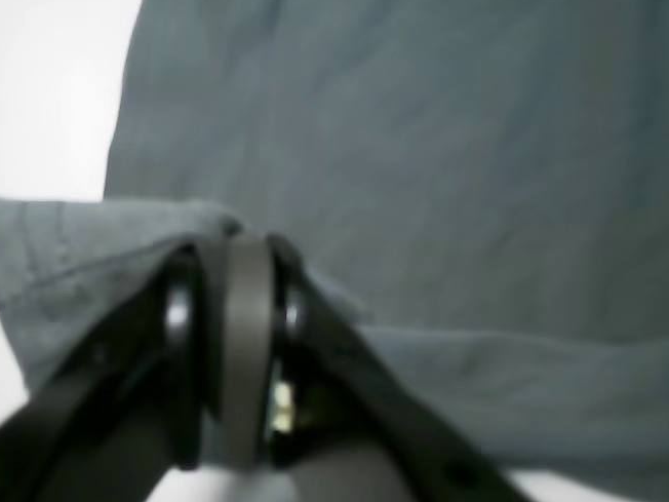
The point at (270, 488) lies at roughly 7.4 inches from the camera.
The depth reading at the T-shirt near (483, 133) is 8.9 inches.
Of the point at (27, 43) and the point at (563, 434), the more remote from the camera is the point at (27, 43).
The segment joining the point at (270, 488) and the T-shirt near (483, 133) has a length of 6.0 inches.
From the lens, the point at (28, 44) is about 9.5 inches away.
